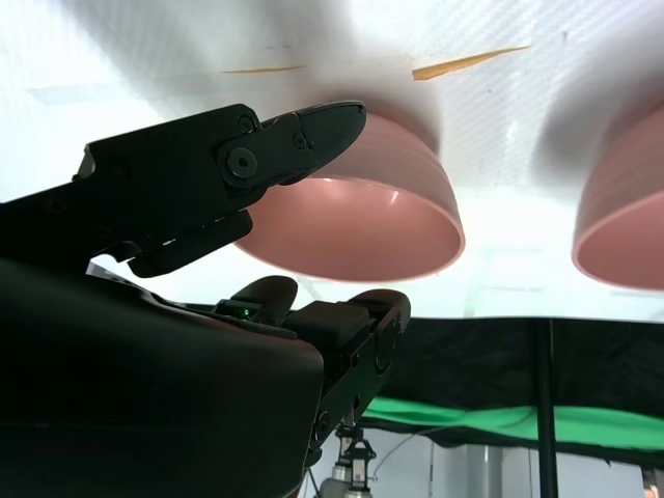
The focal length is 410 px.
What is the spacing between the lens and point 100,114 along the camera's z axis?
0.753ft

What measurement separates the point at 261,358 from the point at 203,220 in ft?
0.105

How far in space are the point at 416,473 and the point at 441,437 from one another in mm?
948

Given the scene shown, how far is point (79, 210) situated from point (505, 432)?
866 millimetres

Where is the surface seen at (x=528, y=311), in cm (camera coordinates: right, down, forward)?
(21.8, 6.8, 45.8)

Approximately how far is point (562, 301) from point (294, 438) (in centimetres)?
41.3

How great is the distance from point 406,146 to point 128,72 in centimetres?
13.9

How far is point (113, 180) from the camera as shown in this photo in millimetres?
71

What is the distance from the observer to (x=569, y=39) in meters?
0.155

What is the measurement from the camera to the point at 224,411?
2.69 inches

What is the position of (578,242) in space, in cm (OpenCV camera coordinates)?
(11.1, -0.4, 18.5)

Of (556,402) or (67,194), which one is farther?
(556,402)

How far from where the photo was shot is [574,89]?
17.5cm

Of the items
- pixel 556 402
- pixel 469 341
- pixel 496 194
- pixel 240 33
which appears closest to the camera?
pixel 240 33

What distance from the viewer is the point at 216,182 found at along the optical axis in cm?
8.8

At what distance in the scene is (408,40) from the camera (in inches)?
6.45

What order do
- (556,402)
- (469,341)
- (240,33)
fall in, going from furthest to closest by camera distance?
(469,341)
(556,402)
(240,33)

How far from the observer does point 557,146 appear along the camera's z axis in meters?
0.210

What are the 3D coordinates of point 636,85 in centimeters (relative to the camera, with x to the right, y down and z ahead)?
(12.6, -7.0, 16.9)

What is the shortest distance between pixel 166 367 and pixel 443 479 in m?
2.126

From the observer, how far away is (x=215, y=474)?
69 millimetres

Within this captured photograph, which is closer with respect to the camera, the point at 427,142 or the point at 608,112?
the point at 608,112

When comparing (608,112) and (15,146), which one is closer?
(608,112)
